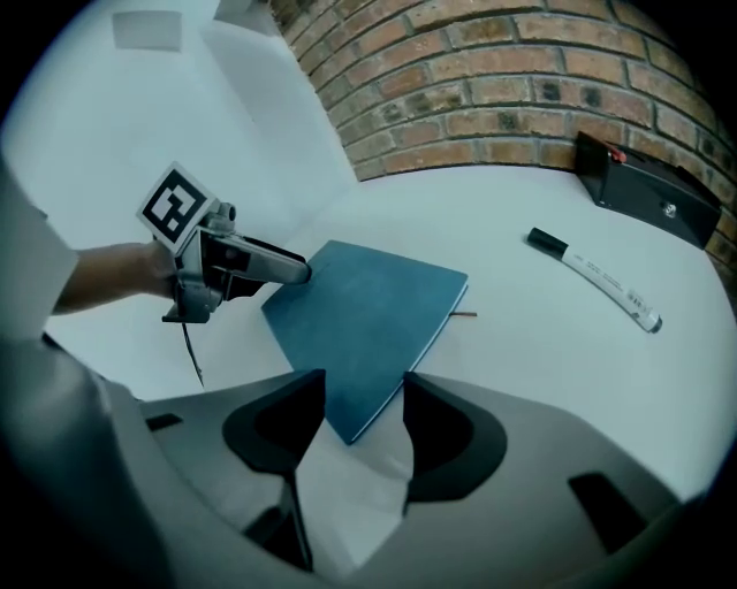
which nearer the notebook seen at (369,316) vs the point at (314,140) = The notebook seen at (369,316).
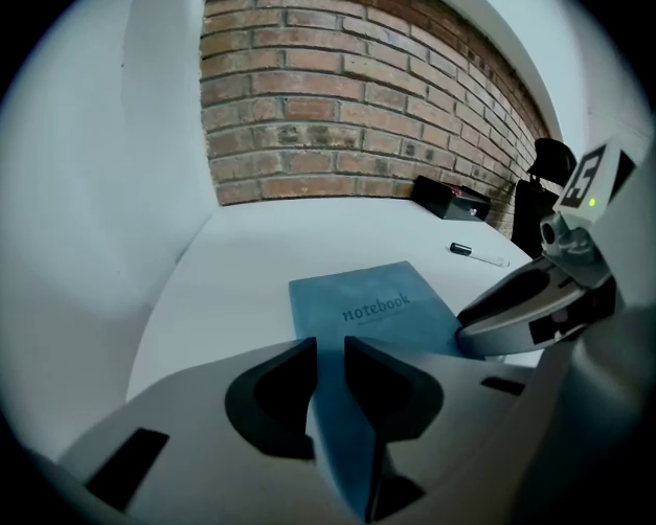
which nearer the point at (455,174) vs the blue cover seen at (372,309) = The blue cover seen at (372,309).
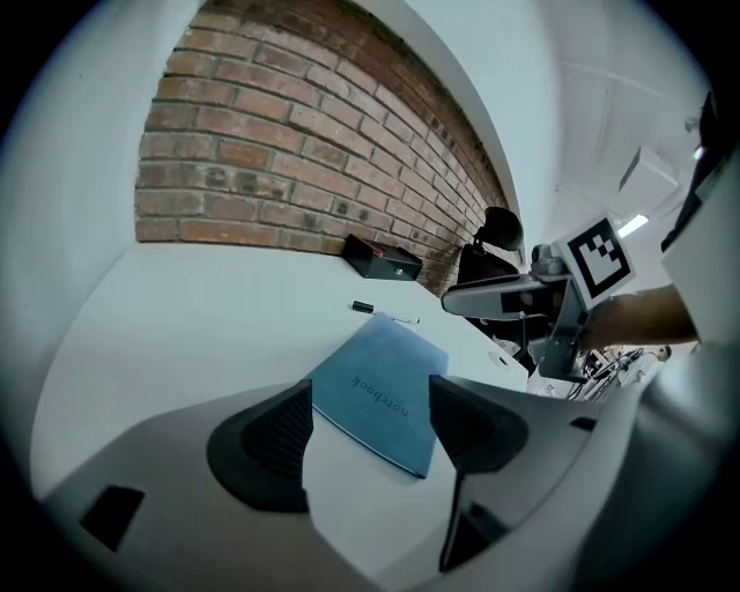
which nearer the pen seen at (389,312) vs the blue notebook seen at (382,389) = The blue notebook.
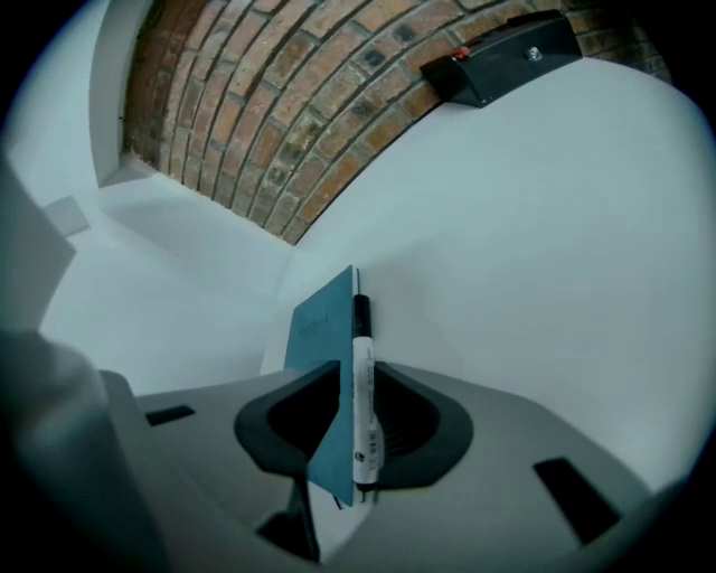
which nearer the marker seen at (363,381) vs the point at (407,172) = The marker seen at (363,381).
